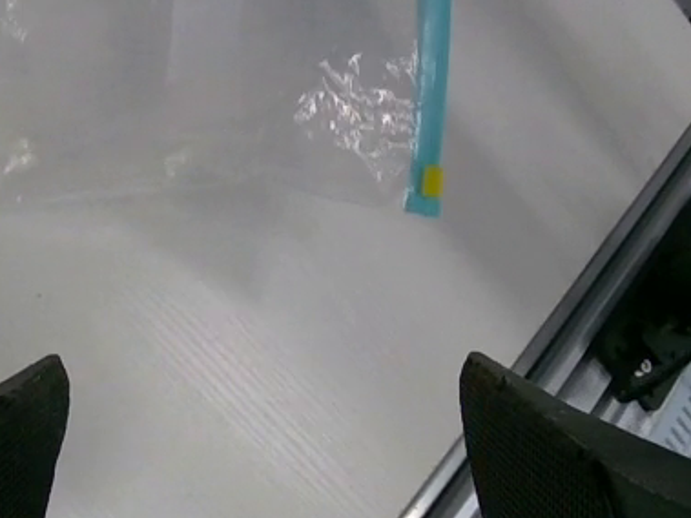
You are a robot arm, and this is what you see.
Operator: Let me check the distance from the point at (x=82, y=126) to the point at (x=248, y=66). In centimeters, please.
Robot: 11.2 cm.
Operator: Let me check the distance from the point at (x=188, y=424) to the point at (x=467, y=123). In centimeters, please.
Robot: 28.9 cm.
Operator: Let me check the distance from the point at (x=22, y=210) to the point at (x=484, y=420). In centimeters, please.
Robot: 29.4 cm.
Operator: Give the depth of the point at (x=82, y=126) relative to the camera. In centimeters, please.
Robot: 37.7 cm.
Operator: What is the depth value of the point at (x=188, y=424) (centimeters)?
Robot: 36.9 cm.
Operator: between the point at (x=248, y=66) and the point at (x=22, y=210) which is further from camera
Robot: The point at (x=248, y=66).
